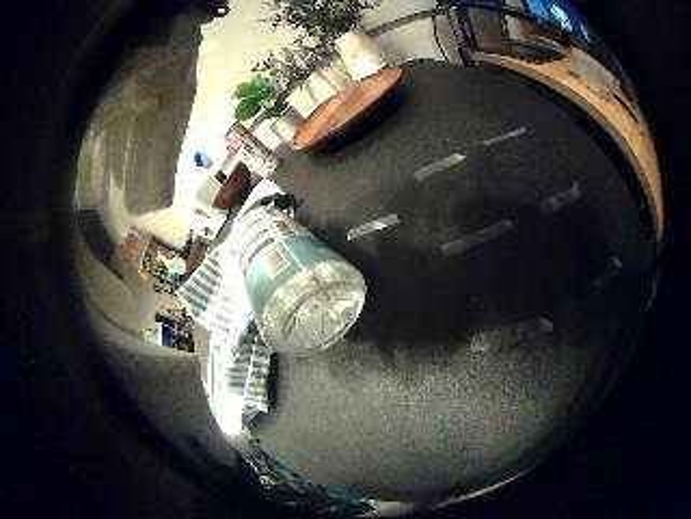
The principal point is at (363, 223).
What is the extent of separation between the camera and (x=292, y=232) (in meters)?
0.11

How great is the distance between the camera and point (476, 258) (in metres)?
0.09

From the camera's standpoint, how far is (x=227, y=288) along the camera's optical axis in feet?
0.48

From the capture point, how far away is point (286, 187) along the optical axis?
31.4 centimetres

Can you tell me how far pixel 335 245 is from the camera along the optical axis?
0.519 ft

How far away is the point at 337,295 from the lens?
0.09 meters

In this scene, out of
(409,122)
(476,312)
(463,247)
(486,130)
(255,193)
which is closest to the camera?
(476,312)

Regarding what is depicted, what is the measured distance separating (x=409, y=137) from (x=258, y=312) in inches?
8.51

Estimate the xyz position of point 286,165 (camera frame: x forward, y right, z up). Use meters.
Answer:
(0.401, -0.221, 0.147)

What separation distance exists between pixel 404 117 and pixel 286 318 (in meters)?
0.26

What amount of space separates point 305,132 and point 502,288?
1.256 ft

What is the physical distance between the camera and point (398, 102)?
0.25 metres

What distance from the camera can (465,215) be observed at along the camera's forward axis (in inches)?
4.18

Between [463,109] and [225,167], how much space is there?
41.10 inches

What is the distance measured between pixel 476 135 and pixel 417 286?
15.2cm

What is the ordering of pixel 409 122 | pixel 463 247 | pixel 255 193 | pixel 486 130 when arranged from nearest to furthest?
pixel 463 247
pixel 486 130
pixel 409 122
pixel 255 193

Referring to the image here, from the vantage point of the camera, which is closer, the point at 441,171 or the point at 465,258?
the point at 465,258

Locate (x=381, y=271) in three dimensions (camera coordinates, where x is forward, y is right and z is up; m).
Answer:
(0.121, 0.011, -0.040)

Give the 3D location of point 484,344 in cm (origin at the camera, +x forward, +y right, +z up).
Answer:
(6.2, 6.6, -7.1)

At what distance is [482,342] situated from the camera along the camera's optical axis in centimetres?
6.4

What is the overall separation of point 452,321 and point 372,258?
0.07 meters

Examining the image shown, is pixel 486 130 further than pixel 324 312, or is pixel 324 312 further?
pixel 486 130

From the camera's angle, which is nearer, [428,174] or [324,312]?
[324,312]
